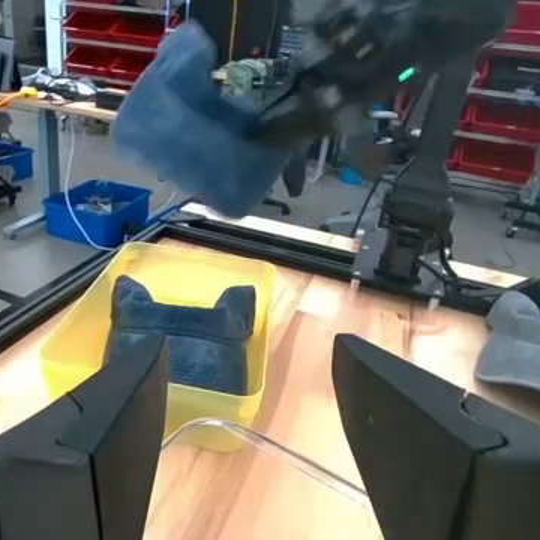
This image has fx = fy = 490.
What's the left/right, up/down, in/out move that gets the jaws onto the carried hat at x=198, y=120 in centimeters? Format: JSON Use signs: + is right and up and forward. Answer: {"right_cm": -2, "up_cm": 4, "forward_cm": 33}
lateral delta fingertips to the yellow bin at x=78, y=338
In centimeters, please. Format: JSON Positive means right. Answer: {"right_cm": -13}
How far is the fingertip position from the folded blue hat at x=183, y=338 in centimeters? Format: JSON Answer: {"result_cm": 23}
